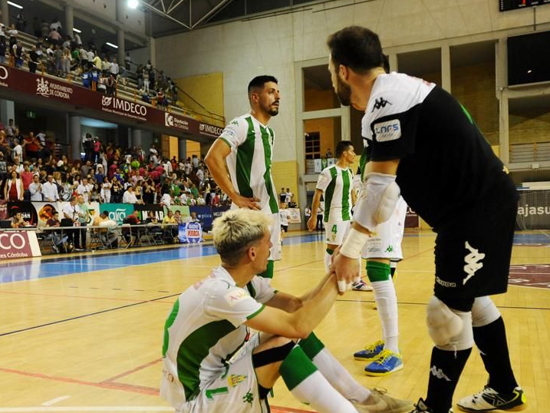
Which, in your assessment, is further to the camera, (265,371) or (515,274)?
(515,274)

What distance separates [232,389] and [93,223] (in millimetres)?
14650

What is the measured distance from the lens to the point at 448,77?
24.6 m

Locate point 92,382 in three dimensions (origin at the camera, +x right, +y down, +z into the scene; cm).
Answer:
(-114, 111, 301)

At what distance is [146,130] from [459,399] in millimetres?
27379

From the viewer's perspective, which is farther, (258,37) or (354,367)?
(258,37)

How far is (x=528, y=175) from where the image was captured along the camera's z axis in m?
24.4

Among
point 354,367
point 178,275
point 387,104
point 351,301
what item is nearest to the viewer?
point 387,104

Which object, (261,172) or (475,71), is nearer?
(261,172)

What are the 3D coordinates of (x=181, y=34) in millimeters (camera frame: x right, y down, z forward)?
(-5961, -11016, 31911)

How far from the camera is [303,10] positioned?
2802 centimetres

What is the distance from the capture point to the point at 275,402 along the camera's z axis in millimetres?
2573

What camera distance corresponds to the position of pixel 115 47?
30801mm

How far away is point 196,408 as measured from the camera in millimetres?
2030

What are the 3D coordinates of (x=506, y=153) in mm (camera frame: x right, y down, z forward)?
(11835, -2716, 23963)

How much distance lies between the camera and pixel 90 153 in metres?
21.8

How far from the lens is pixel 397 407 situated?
7.52 ft

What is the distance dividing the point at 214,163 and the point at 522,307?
3565 mm

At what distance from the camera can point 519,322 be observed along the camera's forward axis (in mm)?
4105

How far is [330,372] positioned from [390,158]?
3.37ft

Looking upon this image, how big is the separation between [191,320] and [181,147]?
30.0m

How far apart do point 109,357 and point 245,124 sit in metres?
1.99

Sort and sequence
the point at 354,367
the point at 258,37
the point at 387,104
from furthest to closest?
the point at 258,37, the point at 354,367, the point at 387,104
